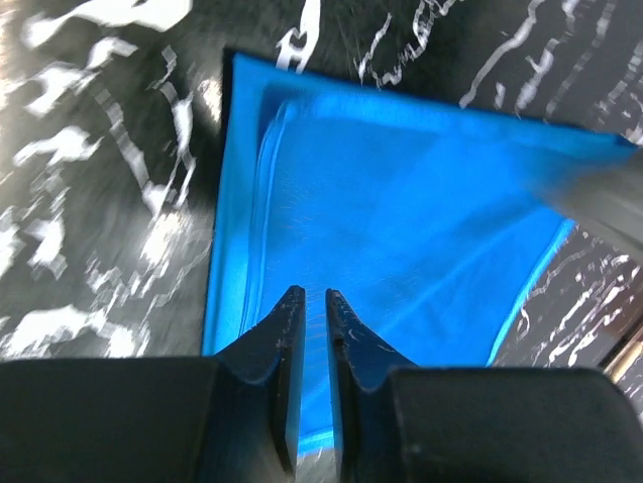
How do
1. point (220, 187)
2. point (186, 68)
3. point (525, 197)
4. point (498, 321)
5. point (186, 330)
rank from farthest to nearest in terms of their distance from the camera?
point (498, 321) → point (525, 197) → point (186, 330) → point (220, 187) → point (186, 68)

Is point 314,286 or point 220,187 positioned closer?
point 220,187

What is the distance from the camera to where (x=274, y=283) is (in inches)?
7.68

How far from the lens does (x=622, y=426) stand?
31mm

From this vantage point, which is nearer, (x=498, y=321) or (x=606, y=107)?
(x=606, y=107)

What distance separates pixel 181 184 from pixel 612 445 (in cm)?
15.3

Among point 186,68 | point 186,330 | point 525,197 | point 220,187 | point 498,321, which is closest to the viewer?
point 186,68

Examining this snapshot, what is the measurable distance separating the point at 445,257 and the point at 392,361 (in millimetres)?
167

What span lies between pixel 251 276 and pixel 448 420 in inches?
6.22

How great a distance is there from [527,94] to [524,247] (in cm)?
10.4

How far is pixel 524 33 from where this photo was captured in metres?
0.19

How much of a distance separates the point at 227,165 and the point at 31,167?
6.6 centimetres

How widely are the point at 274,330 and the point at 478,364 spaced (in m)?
0.28

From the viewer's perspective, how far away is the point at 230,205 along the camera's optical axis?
0.542 feet

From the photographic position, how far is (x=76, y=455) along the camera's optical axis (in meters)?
0.03

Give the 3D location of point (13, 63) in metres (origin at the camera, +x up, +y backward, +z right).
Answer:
(0.053, -0.117, -0.092)

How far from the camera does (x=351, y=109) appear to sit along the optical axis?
0.16 m

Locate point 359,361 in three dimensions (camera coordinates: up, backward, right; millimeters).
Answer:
(-24, -80, 8)

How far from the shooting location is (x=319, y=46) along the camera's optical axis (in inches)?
5.94

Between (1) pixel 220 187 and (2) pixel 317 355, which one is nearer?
(1) pixel 220 187

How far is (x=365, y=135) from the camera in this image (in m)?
0.17

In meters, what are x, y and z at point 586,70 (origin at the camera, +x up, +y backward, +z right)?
(0.094, -0.214, 0.146)

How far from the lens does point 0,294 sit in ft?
0.48
